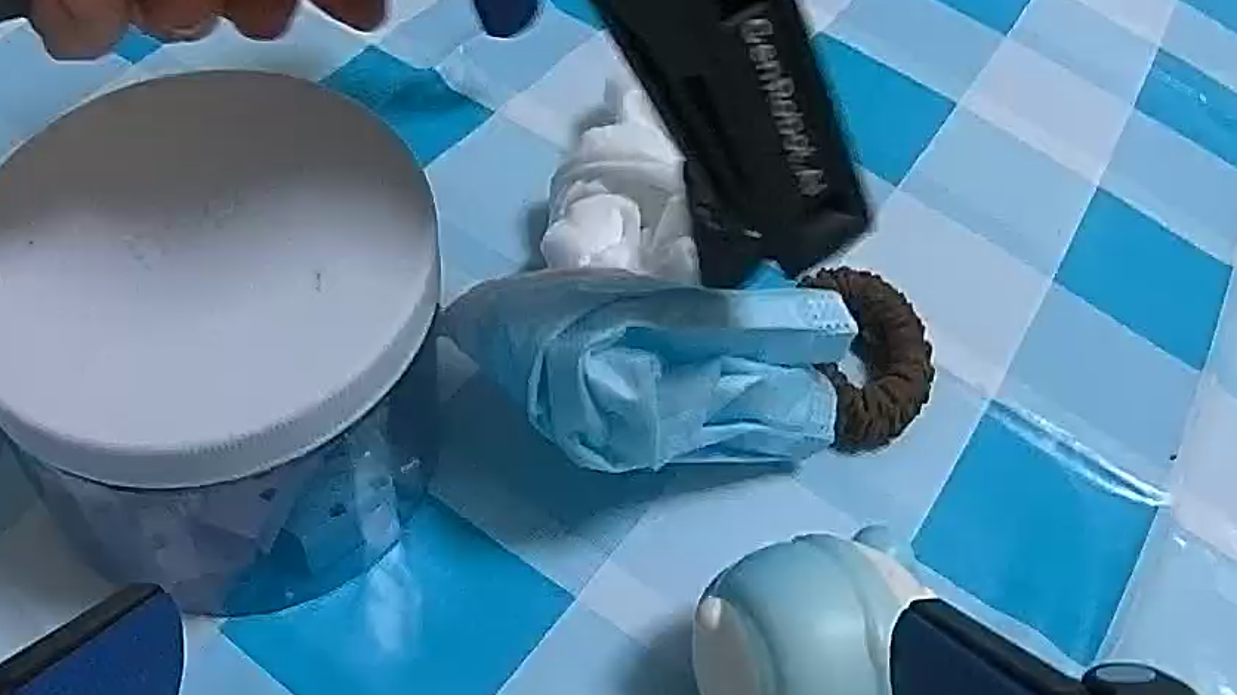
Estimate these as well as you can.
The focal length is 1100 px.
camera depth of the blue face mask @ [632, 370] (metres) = 0.211
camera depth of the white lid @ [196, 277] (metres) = 0.199
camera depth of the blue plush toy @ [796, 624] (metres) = 0.196
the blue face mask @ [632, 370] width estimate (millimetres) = 39
